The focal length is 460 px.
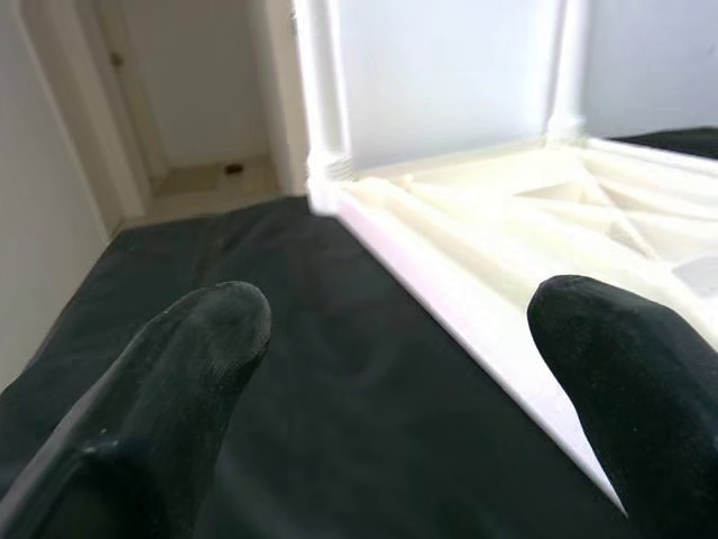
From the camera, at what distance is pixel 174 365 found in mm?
66

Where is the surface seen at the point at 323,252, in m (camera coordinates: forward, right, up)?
(0.468, -0.046, 0.013)

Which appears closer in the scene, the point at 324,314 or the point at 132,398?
the point at 132,398

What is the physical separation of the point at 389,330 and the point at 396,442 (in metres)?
0.103

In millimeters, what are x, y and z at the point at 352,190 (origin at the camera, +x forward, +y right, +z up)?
(545, -20, 89)

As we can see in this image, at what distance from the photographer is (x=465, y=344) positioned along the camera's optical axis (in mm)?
305

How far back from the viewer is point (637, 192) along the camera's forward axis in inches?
18.03

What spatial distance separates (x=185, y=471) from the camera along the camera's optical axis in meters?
0.064

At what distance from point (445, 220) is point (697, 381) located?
39.9cm

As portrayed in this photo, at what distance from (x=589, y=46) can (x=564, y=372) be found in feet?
2.050

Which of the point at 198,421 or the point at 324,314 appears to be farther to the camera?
the point at 324,314

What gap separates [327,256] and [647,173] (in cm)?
34.8

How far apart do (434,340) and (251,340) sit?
9.72 inches

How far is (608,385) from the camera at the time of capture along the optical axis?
7.4 cm

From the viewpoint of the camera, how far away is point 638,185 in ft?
1.539

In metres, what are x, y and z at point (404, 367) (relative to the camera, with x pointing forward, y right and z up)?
(0.300, 0.023, -0.067)

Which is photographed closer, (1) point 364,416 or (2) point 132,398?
(2) point 132,398

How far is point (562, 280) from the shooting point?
9.8 cm

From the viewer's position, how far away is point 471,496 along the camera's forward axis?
212 mm

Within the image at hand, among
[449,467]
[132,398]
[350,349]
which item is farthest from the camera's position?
[350,349]

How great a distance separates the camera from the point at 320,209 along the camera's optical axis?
0.545 meters

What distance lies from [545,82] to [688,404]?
0.616 metres

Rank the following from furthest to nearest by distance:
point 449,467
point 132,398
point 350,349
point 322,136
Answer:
point 322,136
point 350,349
point 449,467
point 132,398
